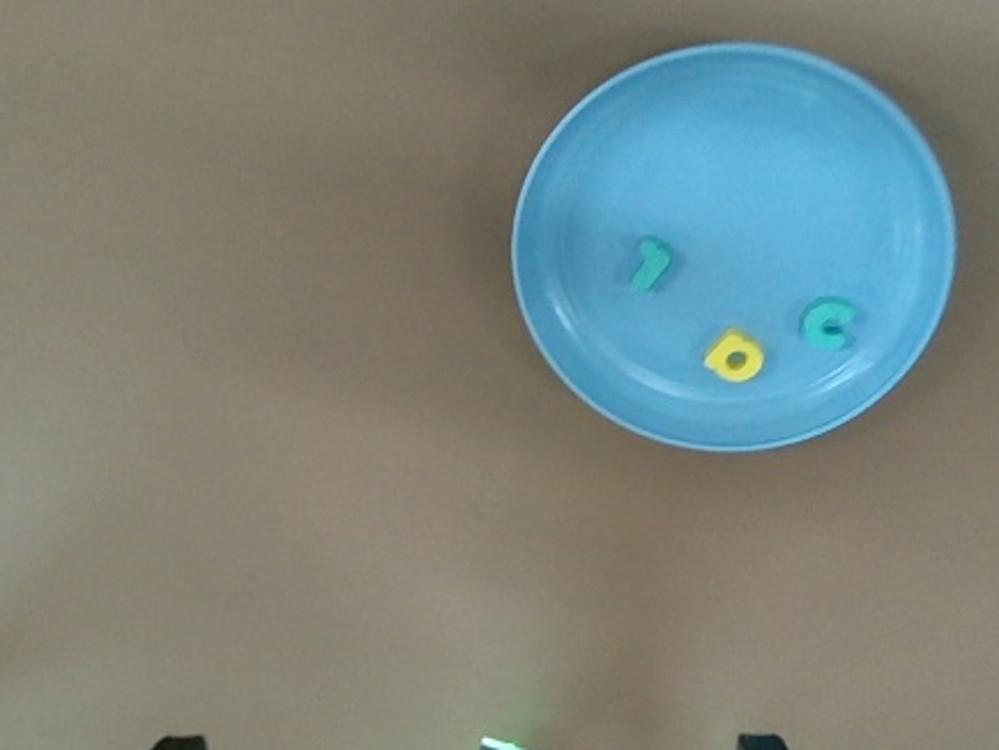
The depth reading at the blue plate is 416mm.
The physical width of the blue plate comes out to 195mm.
